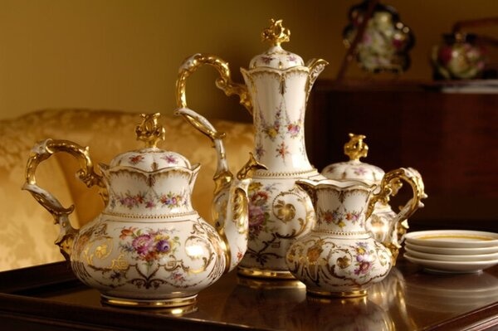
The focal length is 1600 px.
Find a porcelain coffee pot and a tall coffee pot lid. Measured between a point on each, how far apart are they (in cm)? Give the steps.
Porcelain coffee pot: at (273, 144), depth: about 165.1 cm
Tall coffee pot lid: at (276, 49), depth: about 166.7 cm
Gap across the image: about 10.0 cm
Depth gap = 166.7 - 165.1 = 1.6 cm
Distance = sqrt(gap across the image^2 + depth gap^2) = sqrt(10.0^2 + 1.6^2) = 10.1 cm
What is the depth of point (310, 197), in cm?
157.1
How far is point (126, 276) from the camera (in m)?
1.440
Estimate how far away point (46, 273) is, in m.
1.612
